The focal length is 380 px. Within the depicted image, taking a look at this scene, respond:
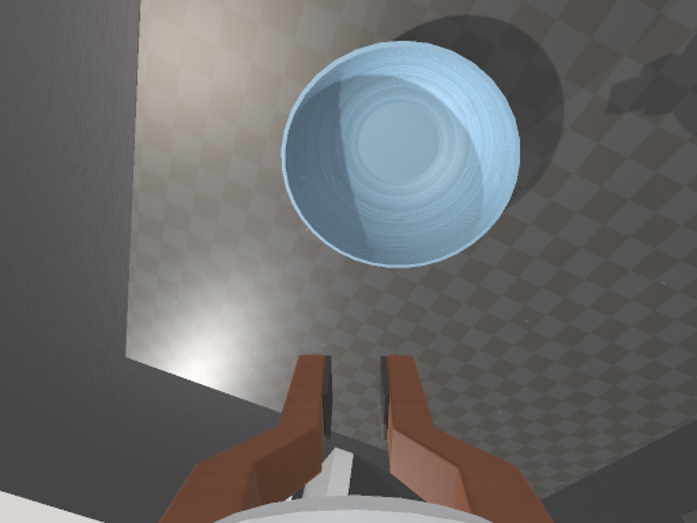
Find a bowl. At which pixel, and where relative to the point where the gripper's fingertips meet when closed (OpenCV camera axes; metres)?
[400,154], offset (0.044, -0.134, 0.217)

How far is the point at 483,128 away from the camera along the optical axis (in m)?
0.296

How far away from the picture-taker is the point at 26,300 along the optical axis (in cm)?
172.8

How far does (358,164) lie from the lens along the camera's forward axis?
1.155ft

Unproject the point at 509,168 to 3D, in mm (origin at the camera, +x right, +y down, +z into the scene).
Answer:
(117, -68, 279)

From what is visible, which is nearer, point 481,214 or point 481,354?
point 481,214

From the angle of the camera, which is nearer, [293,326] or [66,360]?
[293,326]

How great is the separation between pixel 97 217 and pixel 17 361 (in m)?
1.302

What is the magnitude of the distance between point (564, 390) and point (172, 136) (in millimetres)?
550

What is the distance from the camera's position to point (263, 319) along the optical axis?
0.503 m

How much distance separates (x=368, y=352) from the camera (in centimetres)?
51.1

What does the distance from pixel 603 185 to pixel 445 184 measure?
5.40 inches

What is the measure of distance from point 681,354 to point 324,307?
0.413m

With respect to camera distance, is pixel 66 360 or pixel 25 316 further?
pixel 66 360

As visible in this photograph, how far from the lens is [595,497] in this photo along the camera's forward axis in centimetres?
201.1

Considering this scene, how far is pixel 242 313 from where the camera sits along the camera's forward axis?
502 millimetres

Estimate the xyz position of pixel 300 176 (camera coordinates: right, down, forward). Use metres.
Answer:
(-0.040, -0.071, 0.319)

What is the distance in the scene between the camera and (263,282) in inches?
18.27
